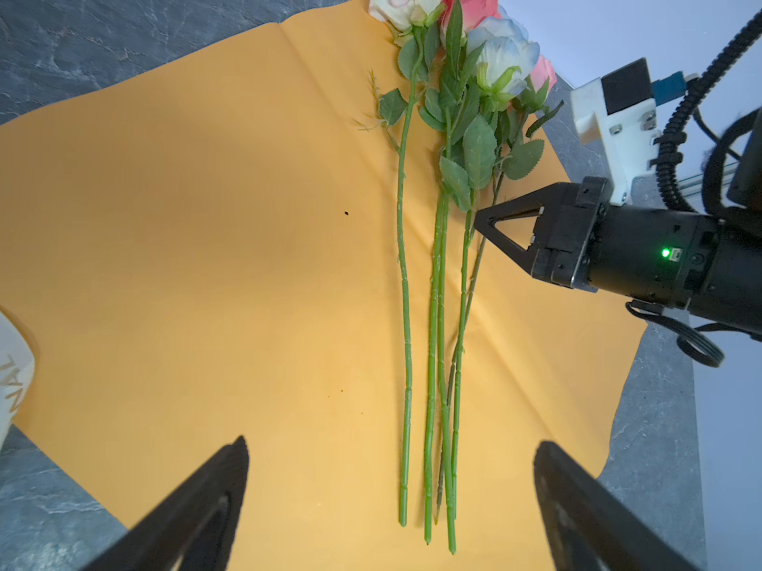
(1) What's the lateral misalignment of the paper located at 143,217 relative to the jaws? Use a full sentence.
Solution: The arm's lateral step to align the jaws with the paper located at 143,217 is 153 mm left.
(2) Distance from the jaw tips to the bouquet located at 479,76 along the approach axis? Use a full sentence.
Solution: Ignoring sideways offset, the bouquet located at 479,76 is ahead of the fingertips along the tool axis by 289 mm.
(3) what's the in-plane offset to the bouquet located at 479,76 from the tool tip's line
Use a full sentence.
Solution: To face the bouquet located at 479,76 head-on, the hand should translate 96 mm right and 113 mm up.
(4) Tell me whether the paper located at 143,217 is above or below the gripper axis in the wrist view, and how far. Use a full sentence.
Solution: Relative to where the jaws point in the wrist view, the paper located at 143,217 is 29 mm up.
